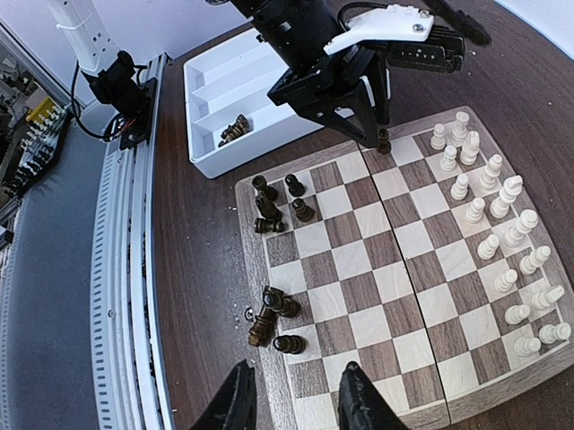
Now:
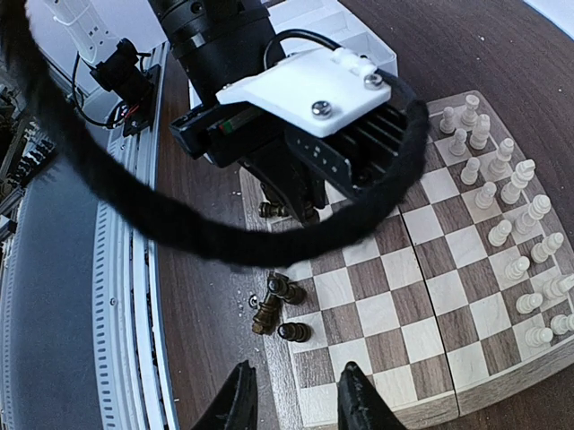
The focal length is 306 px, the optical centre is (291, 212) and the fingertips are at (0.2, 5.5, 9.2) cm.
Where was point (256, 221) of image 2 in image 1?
[252, 236]
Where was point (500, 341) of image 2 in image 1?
[490, 351]
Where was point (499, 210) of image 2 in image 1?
[488, 224]
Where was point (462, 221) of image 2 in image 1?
[452, 236]
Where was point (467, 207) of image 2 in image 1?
[457, 222]
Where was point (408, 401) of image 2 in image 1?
[400, 410]
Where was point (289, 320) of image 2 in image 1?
[284, 332]
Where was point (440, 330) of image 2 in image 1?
[431, 341]
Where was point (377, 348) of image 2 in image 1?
[369, 359]
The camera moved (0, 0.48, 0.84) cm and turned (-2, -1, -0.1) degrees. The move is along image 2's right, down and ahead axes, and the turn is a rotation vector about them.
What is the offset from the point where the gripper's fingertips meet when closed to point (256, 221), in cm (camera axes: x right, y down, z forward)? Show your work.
Match in image 1: (252, 236)
Lens distortion: small
Without the rotation = (252, 236) rotated by (2, 1, 0.1) degrees = (257, 225)
Disparity in y = 225 − 221 = 4 px, too small to triangulate
Depth by eye ≈ 29.8 cm
Right of the camera = (x − centre x) × depth / focal length = (256 − 291) × 29.8 / 306 = -3.4 cm
Down from the camera = (y − centre y) × depth / focal length = (221 − 212) × 29.8 / 306 = 0.9 cm
From the fingertips = (right, down, depth) − fingertips = (-3.4, 0.9, 29.8) − (0.2, 5.5, 9.2) = (-3.6, -4.6, 20.6) cm
Between the fingers? no
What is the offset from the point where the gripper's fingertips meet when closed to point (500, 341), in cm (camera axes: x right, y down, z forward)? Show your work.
Match in image 1: (490, 351)
Lens distortion: too large to triangulate
Depth by eye ≈ 18.2 cm
Right of the camera ≈ 16.1 cm
Down from the camera ≈ 9.9 cm
From the fingertips = (right, down, depth) − fingertips = (16.1, 9.9, 18.2) − (0.2, 5.5, 9.2) = (15.9, 4.4, 9.0) cm
Between the fingers? no
